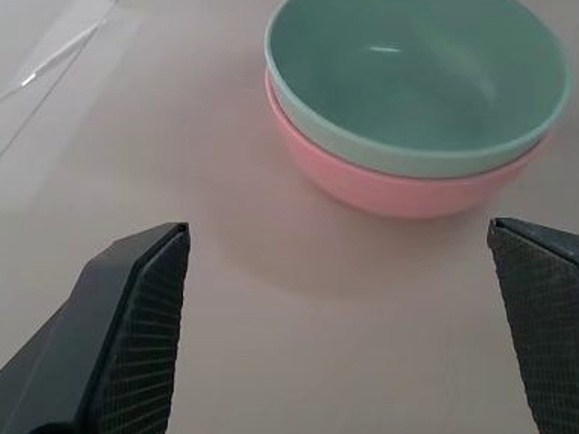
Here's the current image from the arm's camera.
Operator: What depth would a depth sensor at the camera report for the round salmon-pink plastic bowl @ (405, 186)?
Robot: 23.2 centimetres
Operator: How much farther from the viewer is point (511, 24) than point (186, 251)?
Robot: 17.7 centimetres
Operator: Depth of point (216, 171) from the viewer?
Robot: 30.3 centimetres
Operator: Which lies at a shorter distance from the camera: point (458, 145) or point (516, 167)?
Robot: point (516, 167)
Operator: So how far away from us is point (17, 220) in this picture?
Robot: 28.9 centimetres
